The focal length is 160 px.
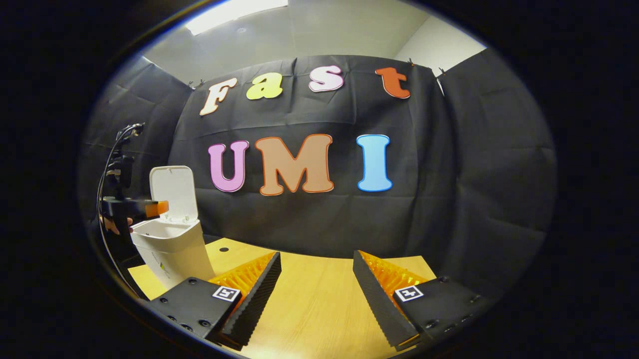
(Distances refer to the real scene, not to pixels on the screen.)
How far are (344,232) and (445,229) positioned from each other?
560 millimetres

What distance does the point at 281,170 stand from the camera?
2.519 feet

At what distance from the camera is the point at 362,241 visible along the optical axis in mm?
748

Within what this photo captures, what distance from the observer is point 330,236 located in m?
0.776

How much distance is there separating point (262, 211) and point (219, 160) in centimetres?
41.4

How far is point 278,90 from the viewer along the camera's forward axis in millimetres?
729

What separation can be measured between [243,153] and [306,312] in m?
0.836

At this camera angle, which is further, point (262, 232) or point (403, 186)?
point (262, 232)

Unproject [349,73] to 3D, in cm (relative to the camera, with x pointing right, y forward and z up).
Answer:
(18.6, 62.3, 72.7)

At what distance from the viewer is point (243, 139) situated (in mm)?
778

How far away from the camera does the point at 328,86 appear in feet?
2.211

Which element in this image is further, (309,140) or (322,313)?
(309,140)

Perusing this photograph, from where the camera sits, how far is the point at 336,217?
757 millimetres

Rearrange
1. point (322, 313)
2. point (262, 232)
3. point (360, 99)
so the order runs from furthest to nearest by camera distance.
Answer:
point (262, 232), point (360, 99), point (322, 313)

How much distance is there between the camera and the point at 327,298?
0.419 meters

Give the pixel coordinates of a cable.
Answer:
(108, 161)

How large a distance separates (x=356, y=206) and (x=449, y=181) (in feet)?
1.674

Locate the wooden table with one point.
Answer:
(309,304)

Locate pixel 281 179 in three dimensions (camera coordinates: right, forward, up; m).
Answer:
(-0.158, 0.778, 0.088)
